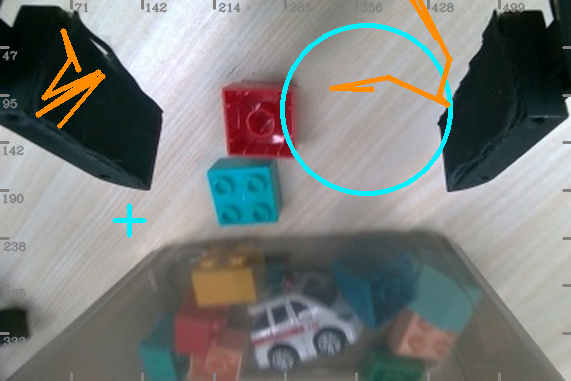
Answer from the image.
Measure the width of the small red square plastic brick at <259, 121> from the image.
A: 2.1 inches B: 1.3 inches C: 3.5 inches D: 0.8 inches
B
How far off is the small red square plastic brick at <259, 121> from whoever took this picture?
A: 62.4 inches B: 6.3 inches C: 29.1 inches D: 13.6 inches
B
